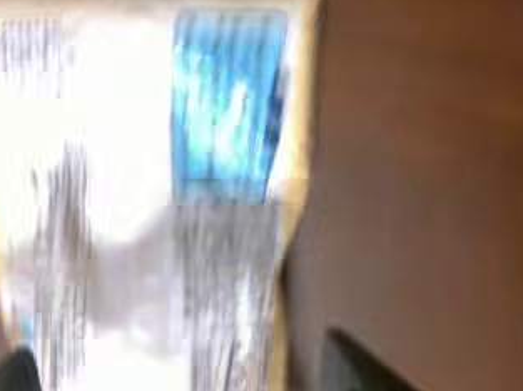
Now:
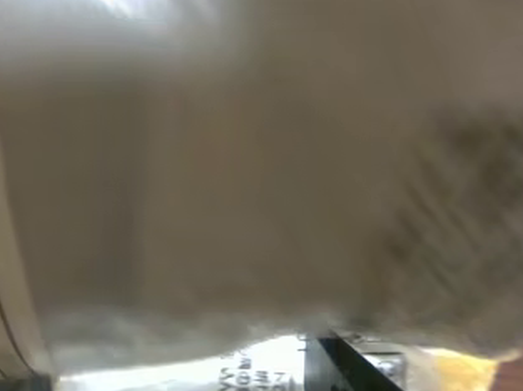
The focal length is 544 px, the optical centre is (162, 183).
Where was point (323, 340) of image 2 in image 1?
on the gripper
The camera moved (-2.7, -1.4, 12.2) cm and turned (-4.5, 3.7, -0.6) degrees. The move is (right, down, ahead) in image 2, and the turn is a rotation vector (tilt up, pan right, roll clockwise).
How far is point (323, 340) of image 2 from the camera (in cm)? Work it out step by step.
Same point in image 1: it moves with the camera, so can't triangulate
Depth ≈ 8.7 cm
